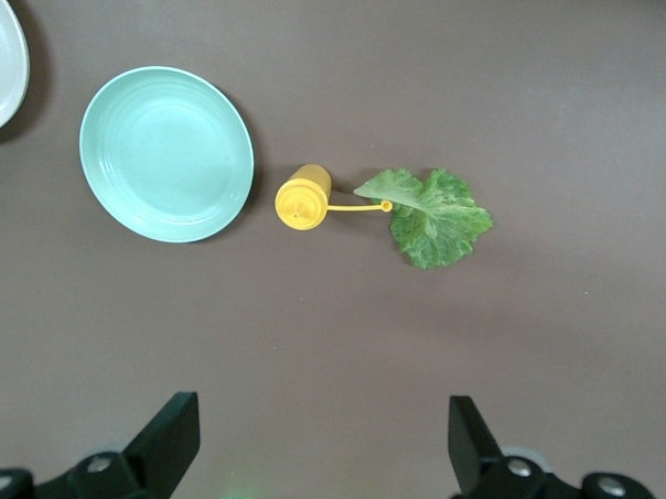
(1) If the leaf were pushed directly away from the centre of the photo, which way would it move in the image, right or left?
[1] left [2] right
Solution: [2] right
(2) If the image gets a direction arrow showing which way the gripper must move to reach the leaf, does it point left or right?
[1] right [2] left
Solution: [1] right
